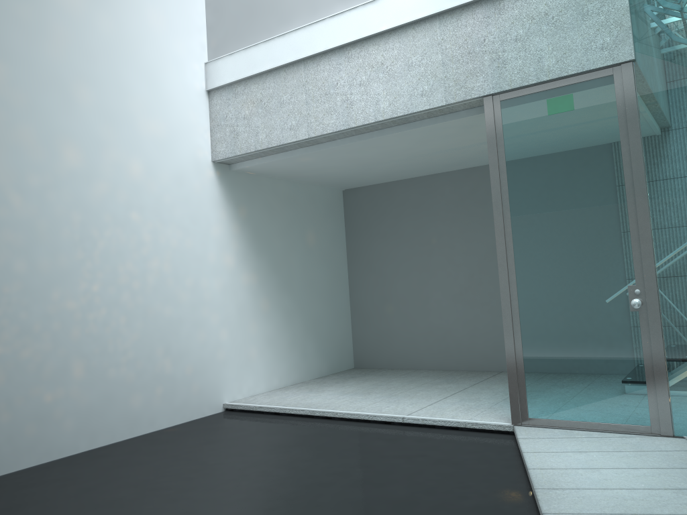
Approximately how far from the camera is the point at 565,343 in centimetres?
346

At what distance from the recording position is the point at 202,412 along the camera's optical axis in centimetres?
475

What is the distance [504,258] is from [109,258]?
269 centimetres

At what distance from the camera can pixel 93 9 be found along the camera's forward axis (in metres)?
4.29

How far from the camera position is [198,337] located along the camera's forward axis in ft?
15.7

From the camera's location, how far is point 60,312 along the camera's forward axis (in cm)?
385

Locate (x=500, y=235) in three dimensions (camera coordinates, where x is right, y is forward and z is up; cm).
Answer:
(97, 369, 1)

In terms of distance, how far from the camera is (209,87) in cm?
511

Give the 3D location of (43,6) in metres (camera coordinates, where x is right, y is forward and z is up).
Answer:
(-2.00, 3.97, 1.54)

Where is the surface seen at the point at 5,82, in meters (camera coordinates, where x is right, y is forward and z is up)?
(-2.11, 3.70, 0.96)

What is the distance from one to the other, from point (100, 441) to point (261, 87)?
288 centimetres

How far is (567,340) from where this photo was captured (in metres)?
3.45

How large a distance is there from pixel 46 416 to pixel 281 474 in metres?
1.64

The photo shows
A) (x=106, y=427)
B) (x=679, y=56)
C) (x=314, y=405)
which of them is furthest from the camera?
(x=314, y=405)

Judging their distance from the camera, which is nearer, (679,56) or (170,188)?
(679,56)

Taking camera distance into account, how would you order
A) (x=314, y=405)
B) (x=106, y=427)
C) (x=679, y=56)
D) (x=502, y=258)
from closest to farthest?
(x=679, y=56), (x=502, y=258), (x=106, y=427), (x=314, y=405)

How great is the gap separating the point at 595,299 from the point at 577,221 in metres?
0.46

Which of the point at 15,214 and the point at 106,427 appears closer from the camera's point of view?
the point at 15,214

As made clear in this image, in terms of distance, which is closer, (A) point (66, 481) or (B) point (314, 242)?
(A) point (66, 481)

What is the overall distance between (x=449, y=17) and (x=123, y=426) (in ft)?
11.7

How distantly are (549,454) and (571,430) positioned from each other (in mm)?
509

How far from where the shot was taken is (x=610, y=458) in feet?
9.34

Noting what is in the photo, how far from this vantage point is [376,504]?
2607mm
